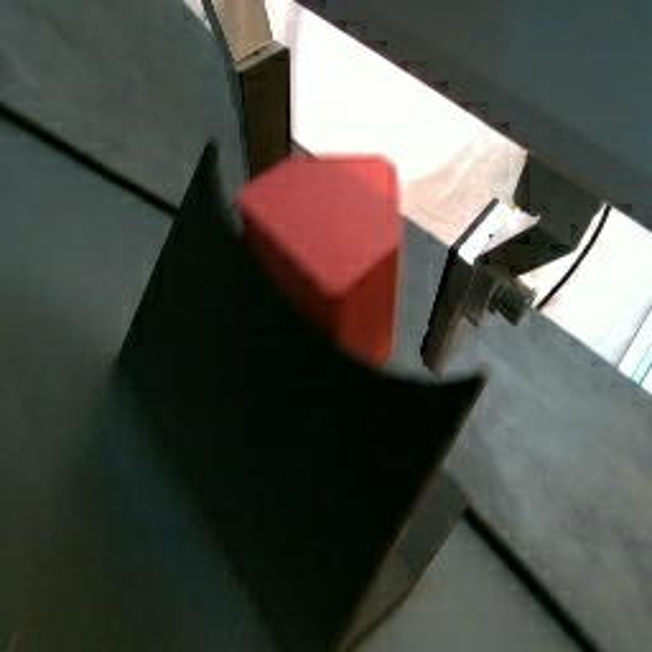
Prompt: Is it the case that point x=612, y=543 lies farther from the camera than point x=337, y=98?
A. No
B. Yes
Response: A. No

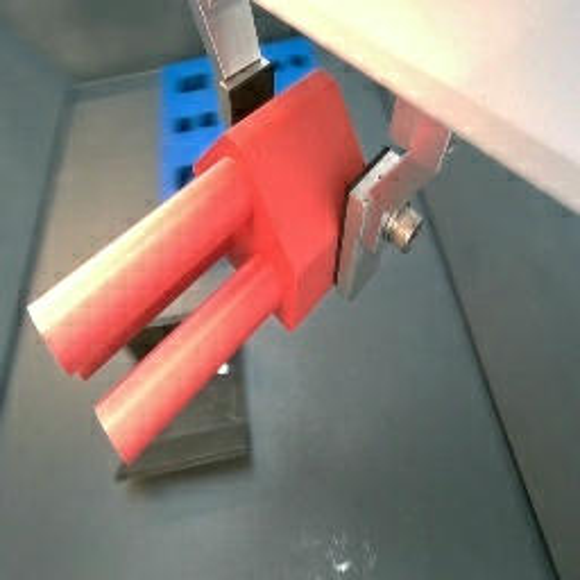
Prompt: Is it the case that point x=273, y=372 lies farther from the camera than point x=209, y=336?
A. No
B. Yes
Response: B. Yes

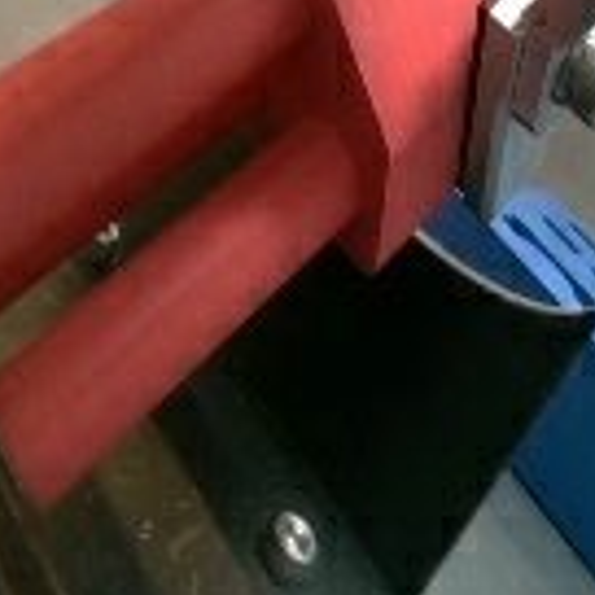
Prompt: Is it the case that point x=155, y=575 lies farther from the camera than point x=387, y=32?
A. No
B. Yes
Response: B. Yes

